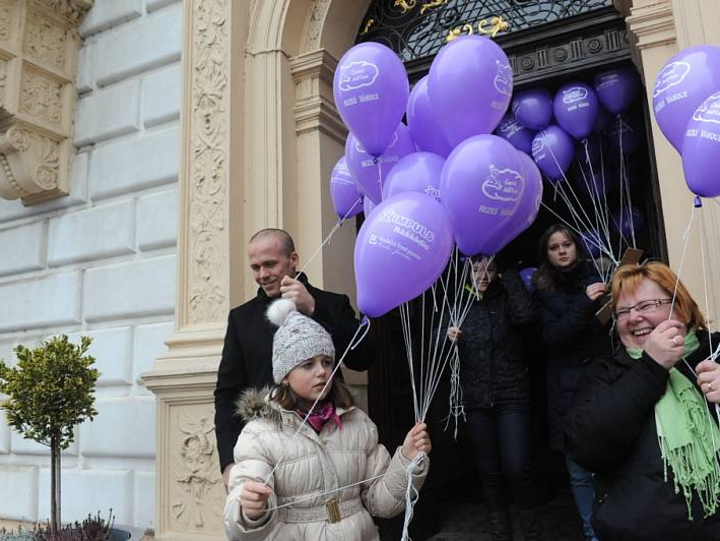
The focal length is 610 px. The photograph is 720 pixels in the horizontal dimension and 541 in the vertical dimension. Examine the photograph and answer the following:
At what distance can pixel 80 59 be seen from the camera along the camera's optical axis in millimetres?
6097

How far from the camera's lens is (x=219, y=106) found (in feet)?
15.7

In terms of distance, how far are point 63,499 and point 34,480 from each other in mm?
482

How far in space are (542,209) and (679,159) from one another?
135 inches

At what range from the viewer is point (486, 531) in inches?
175

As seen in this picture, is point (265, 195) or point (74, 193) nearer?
point (265, 195)

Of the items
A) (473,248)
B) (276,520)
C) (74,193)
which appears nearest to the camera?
(276,520)

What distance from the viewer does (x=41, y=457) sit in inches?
220

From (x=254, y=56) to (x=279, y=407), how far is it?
3545mm

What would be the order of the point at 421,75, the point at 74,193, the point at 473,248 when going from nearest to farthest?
the point at 473,248, the point at 421,75, the point at 74,193

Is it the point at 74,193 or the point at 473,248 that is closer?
the point at 473,248

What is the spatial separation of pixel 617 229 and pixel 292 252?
335 cm

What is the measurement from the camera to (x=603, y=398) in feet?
6.07

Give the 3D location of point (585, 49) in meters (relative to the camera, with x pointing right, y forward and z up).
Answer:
(1.58, 4.23, 1.55)

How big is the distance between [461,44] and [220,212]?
2443 mm

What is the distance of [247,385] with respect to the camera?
2.98m

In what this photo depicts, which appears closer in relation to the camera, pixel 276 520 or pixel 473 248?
pixel 276 520

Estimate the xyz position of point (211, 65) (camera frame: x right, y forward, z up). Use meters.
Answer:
(-1.18, 4.90, 1.63)

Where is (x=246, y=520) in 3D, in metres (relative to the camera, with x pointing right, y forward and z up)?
(-0.36, 1.92, -0.78)

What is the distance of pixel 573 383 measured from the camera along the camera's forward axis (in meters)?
3.39

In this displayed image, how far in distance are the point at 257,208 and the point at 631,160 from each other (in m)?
2.95

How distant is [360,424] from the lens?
2.33m

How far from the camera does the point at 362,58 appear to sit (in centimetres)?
289
